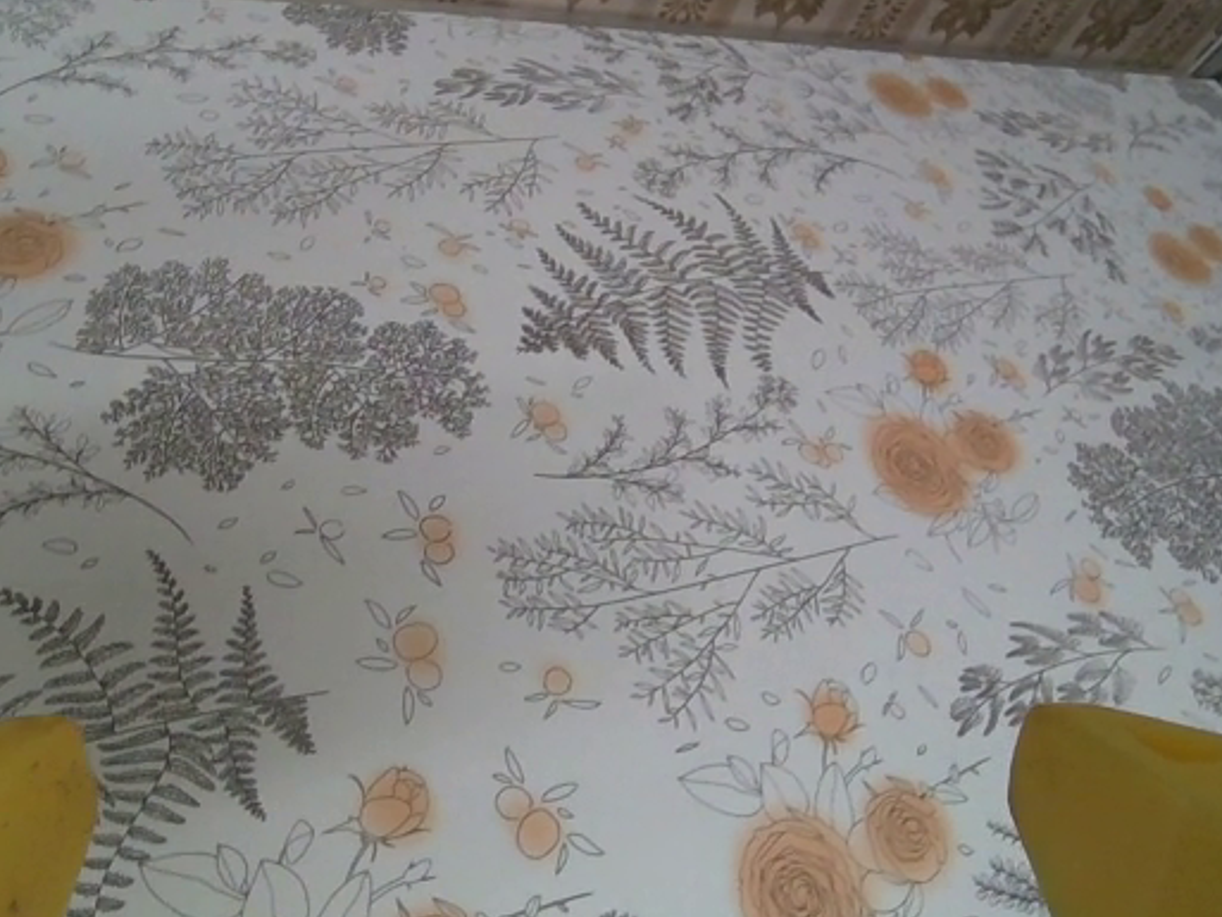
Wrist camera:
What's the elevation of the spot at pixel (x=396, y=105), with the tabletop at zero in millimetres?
About 0 mm.
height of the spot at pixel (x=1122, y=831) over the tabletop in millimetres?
About 186 mm.
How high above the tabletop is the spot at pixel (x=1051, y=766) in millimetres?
About 179 mm.
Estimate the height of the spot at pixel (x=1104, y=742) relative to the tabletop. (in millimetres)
About 189 mm.
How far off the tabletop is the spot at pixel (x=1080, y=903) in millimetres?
About 175 mm.
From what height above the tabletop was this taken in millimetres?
About 253 mm.
